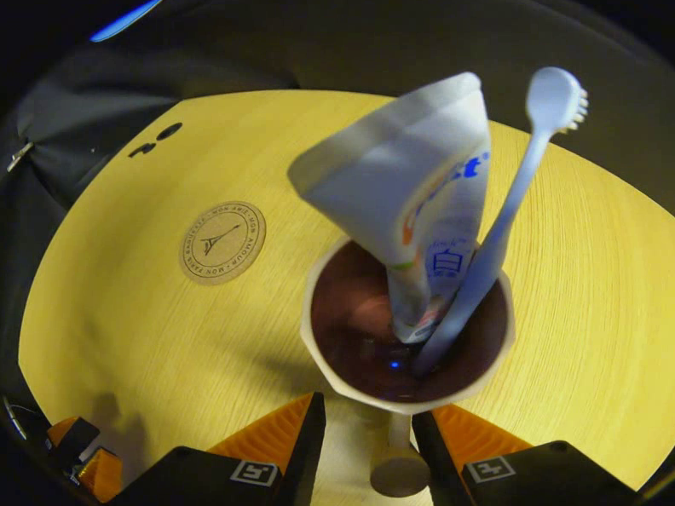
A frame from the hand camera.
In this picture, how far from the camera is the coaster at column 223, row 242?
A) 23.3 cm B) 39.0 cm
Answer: A
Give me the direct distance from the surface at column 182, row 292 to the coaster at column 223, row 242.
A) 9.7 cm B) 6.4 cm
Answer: B
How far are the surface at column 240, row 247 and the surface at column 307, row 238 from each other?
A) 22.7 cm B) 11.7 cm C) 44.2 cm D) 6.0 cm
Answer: D
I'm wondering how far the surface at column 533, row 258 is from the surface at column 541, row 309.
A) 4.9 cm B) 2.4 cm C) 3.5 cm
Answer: A
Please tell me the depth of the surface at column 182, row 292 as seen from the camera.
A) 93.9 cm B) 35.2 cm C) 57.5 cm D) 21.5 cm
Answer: D
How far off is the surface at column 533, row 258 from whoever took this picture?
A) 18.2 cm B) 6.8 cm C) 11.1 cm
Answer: A
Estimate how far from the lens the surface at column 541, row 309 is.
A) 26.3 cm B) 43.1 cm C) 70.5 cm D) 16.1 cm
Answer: D
